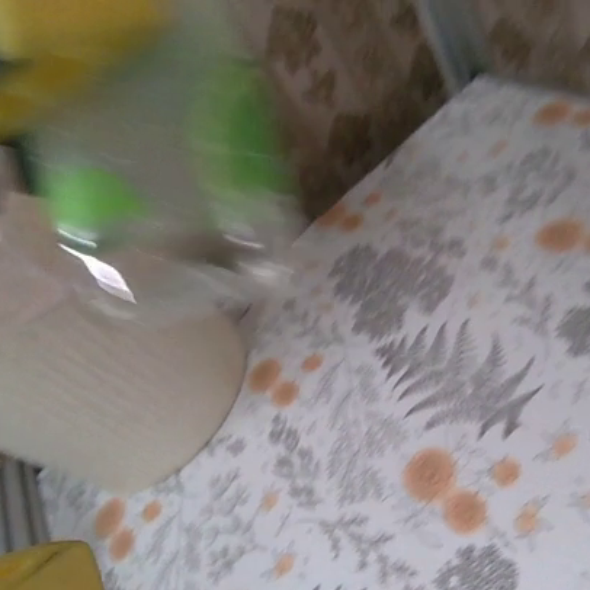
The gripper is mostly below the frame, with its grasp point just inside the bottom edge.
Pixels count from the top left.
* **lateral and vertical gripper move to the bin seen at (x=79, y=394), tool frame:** Left 216 mm; down 135 mm.
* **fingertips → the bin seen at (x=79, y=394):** 390 mm.
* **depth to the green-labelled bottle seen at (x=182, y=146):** 129 mm.
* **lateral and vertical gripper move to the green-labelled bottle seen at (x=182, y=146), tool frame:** Left 44 mm; up 59 mm.
